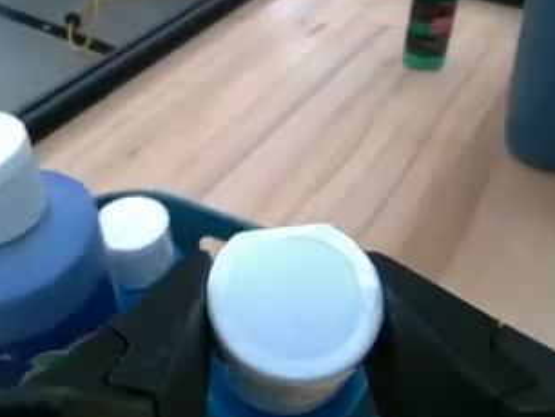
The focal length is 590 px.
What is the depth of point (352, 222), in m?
0.341
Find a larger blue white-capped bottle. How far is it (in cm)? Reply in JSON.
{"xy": [2, 240], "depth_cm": 14.0}
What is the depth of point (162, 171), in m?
0.382
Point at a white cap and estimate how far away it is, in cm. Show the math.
Location: (294, 303)
Opposite edges: (212, 329), (384, 310)
Size in the image = sqrt((384 - 212)**2 + (329 - 310)**2) = 173 px
Actual size ~ 2.6 cm
Distance = focal length * actual size / size in the image = 590 * 2.6 / 173 = 8.9 cm
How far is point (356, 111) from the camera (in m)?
0.423
